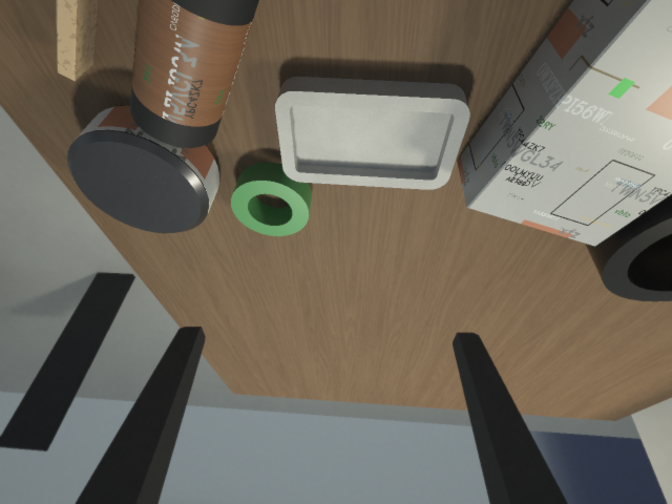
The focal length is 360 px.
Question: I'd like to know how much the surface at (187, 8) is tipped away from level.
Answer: 3°

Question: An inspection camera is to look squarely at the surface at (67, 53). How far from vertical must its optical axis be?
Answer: 1°

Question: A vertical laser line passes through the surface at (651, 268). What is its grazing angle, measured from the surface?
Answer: 0°

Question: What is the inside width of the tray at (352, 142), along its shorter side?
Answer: 5 cm

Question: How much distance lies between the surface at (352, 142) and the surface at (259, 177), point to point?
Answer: 6 cm

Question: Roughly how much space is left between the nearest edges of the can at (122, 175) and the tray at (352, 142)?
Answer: 5 cm

